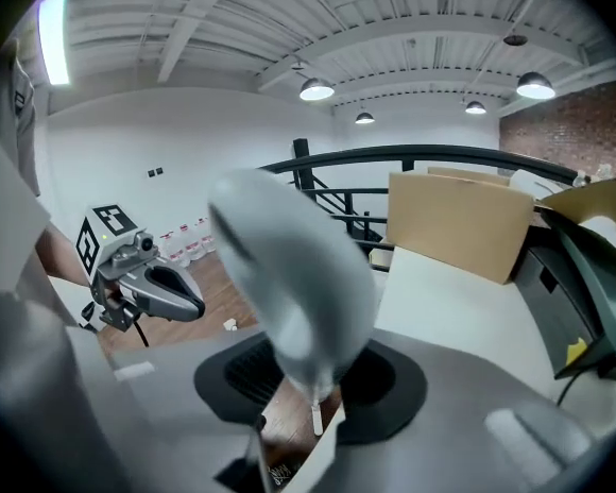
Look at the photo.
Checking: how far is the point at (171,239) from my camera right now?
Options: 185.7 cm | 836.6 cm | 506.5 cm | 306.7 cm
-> 185.7 cm
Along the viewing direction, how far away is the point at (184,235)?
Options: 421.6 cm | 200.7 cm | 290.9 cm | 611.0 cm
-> 200.7 cm
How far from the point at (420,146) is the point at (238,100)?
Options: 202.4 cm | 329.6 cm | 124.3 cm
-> 329.6 cm
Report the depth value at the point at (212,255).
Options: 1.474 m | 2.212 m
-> 2.212 m
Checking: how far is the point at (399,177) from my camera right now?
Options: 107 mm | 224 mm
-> 224 mm
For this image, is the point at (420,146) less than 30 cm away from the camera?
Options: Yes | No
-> No
